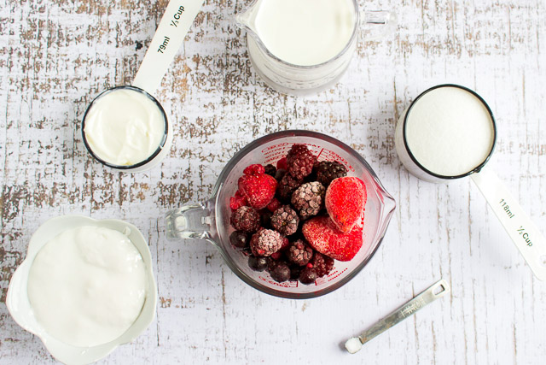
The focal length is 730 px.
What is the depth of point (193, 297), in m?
0.557
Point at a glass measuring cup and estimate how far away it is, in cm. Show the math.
Location: (270, 153)
Edges: (166, 221), (393, 203)
Size in the image = √((393 - 166)² + (221 - 203)²) = 228 px
Real size ≈ 15.8 cm
Distance = focal length · real size / size in the image = 730 · 15.8 / 228 = 50.6 cm
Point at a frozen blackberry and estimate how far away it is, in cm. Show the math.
Location: (309, 199)
Edges: (299, 215), (318, 182)
Size in the image = √((318 - 299)² + (215 - 182)²) = 38 px
Real size ≈ 2.5 cm
Distance = focal length · real size / size in the image = 730 · 2.5 / 38 = 48.0 cm
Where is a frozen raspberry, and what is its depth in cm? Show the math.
Location: (257, 186)
Edges: (249, 166), (264, 207)
Size in the image = √((264 - 249)² + (207 - 166)²) = 44 px
Real size ≈ 2.9 cm
Distance = focal length · real size / size in the image = 730 · 2.9 / 44 = 48.1 cm
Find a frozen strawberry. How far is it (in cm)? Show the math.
Location: (332, 238)
Edges: (302, 226), (359, 249)
Size in the image = √((359 - 302)² + (249 - 226)²) = 61 px
Real size ≈ 4.0 cm
Distance = focal length · real size / size in the image = 730 · 4.0 / 61 = 47.9 cm
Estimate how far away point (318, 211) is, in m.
0.481
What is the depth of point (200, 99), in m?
0.566
